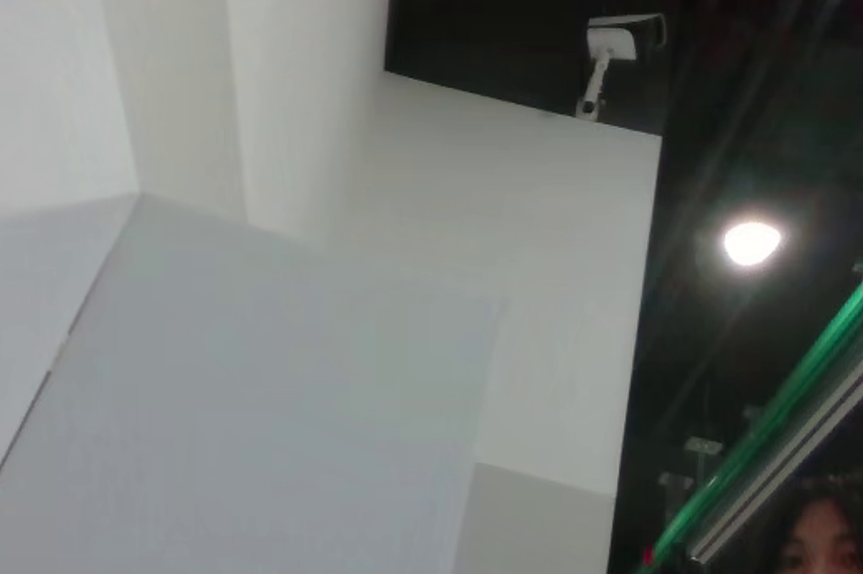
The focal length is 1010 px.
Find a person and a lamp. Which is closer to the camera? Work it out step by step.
Person: at (825, 568), depth ≈ 109.3 cm
Lamp: at (749, 243), depth ≈ 377.6 cm
Depths: 109.3 < 377.6
Answer: person
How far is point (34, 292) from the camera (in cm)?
85.8
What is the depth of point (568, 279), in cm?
245.1
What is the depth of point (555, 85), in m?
2.769
